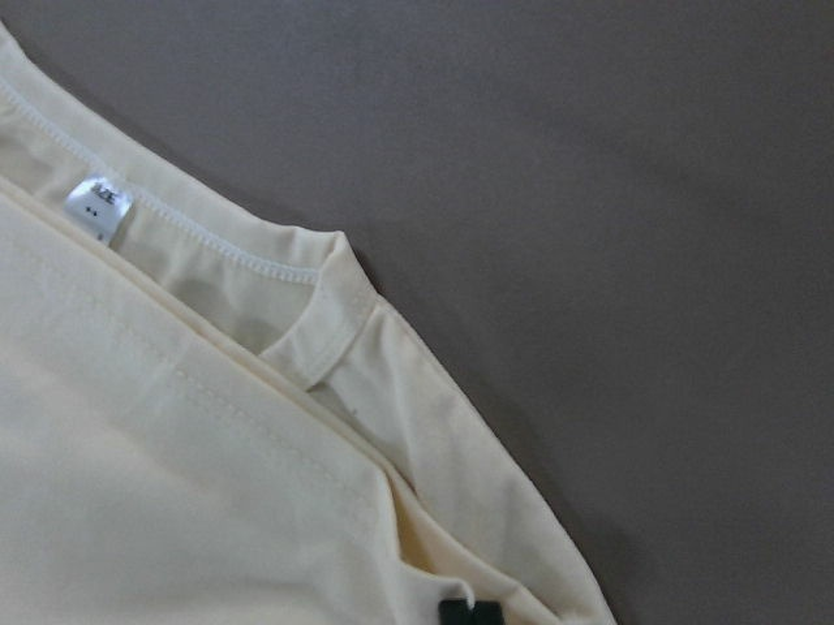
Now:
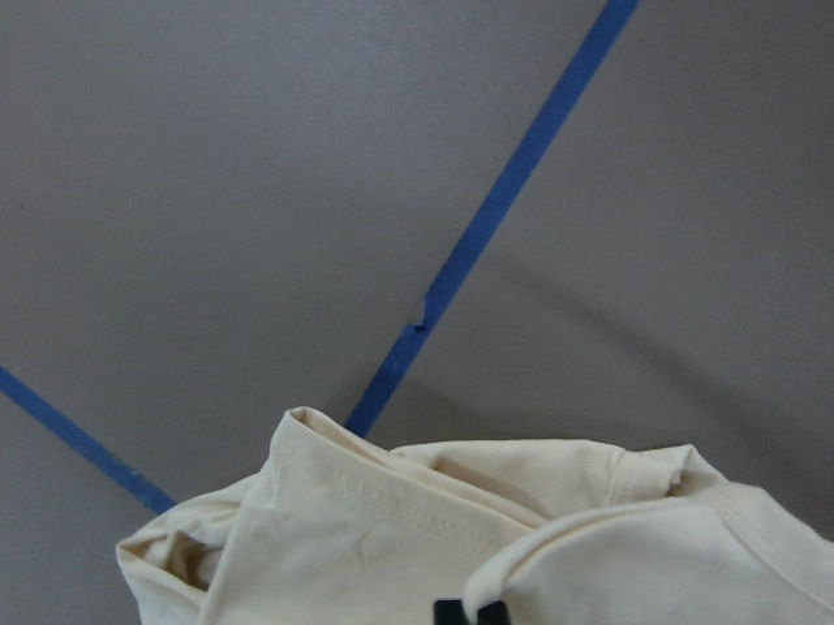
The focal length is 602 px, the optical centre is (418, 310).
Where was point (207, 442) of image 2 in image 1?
out of view
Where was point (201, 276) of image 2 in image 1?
out of view
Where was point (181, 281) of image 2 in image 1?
out of view
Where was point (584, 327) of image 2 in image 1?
out of view
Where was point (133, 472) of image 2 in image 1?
out of view
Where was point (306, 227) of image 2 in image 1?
out of view
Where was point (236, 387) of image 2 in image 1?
out of view
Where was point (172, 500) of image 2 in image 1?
out of view
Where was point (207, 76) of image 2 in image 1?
out of view
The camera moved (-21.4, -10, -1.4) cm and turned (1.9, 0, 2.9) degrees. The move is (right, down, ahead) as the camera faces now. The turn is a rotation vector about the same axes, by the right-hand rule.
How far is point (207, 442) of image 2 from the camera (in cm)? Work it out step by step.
Match in image 1: out of view, so can't triangulate
Depth by eye: about 25.4 cm
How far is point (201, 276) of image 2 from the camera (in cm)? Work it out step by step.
Match in image 1: out of view, so can't triangulate
Depth by eye: about 25.6 cm
